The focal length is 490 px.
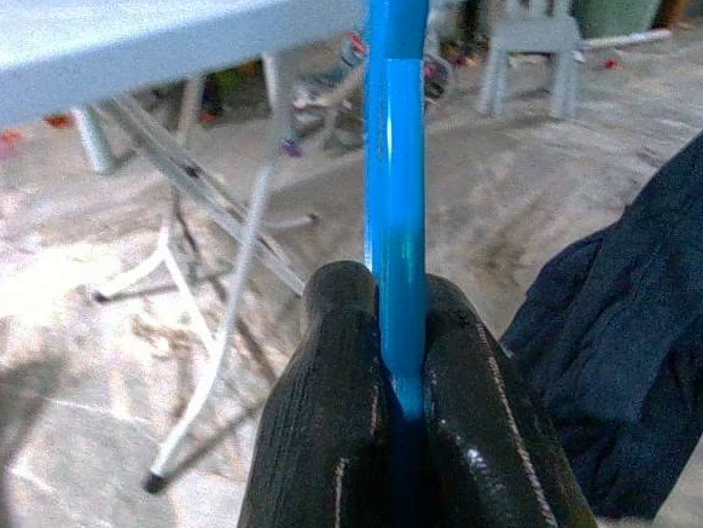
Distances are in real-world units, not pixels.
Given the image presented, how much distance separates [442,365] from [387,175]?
26mm

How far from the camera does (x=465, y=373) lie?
62 millimetres

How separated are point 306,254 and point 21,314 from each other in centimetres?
67.1

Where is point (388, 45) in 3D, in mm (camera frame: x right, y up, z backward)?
(5, 30, -68)

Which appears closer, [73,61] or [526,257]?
[73,61]

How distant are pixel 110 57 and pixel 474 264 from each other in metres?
0.918

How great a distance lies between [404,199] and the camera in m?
0.065

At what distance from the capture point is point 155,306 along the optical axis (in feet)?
3.690

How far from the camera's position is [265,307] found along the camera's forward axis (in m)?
1.096

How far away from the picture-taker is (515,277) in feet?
3.609

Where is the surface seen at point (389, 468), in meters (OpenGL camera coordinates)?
(0.005, -0.024, -0.059)

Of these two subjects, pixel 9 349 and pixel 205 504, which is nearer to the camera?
pixel 205 504

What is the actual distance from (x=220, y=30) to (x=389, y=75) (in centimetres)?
37.5

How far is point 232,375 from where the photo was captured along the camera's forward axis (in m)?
0.970

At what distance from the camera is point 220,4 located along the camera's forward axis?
15.50 inches

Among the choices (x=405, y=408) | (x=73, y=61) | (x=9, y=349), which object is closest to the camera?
(x=405, y=408)

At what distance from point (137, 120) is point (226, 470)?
0.571 meters

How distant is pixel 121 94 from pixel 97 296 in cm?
91.1

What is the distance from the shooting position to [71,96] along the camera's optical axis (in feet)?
1.162

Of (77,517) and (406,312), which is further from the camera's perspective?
(77,517)

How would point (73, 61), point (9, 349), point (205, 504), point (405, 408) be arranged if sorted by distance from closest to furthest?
point (405, 408) → point (73, 61) → point (205, 504) → point (9, 349)

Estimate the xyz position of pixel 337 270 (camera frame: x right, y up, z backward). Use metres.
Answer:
(-0.002, -0.001, -0.087)

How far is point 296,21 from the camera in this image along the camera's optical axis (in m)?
0.416
